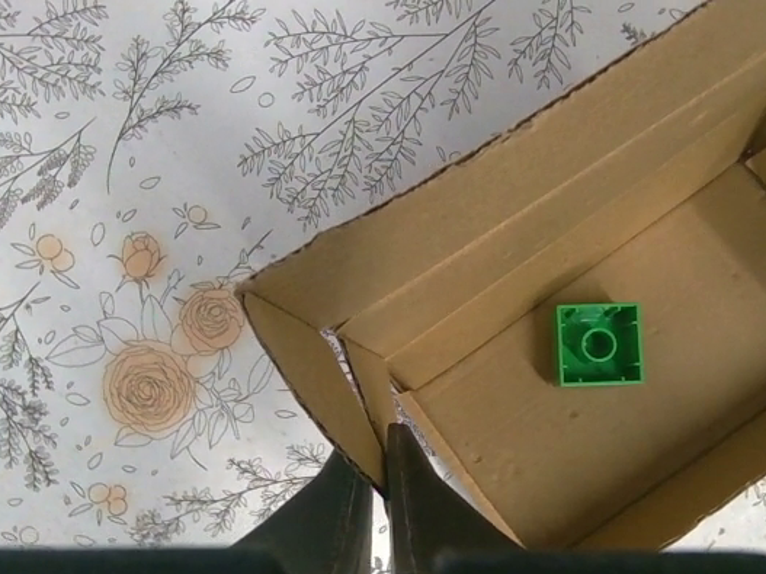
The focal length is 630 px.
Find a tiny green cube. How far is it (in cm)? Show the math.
Position in the image: (598, 326)
Opposite edges: (557, 346), (641, 342)
Span in the image = √((641 - 557)² + (346 - 342)²) = 84 px
Actual span ≈ 3.3 cm
Distance = focal length · actual span / span in the image = 630 · 3.3 / 84 = 24.8 cm
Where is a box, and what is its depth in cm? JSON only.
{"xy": [683, 196], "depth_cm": 25.6}
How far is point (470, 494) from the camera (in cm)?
25.6
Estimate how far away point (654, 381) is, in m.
0.263
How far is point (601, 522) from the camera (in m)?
0.263
